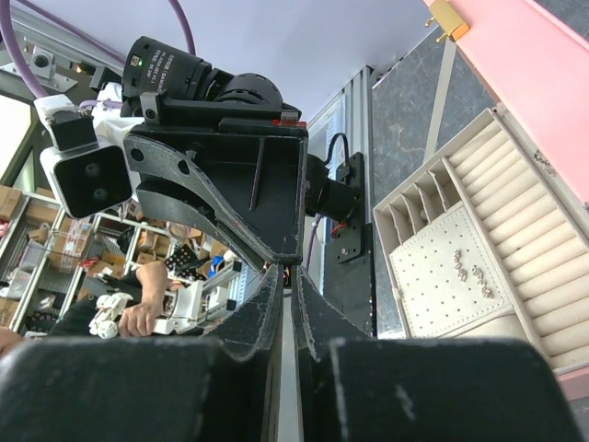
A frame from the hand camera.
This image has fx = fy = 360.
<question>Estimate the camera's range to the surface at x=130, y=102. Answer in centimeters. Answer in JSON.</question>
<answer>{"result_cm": 26.6}</answer>
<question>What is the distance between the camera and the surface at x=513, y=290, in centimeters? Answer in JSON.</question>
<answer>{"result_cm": 27.3}</answer>
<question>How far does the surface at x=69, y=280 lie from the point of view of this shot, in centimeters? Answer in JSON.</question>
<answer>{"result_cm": 325.8}</answer>
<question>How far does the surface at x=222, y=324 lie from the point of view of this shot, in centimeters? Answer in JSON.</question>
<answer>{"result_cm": 8.7}</answer>
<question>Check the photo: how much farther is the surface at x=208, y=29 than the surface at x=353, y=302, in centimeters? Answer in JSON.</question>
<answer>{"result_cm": 15.0}</answer>
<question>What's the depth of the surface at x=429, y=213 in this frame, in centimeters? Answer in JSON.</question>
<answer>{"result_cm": 36.8}</answer>
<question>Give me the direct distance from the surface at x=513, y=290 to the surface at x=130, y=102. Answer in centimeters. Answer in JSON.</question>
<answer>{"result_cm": 32.2}</answer>
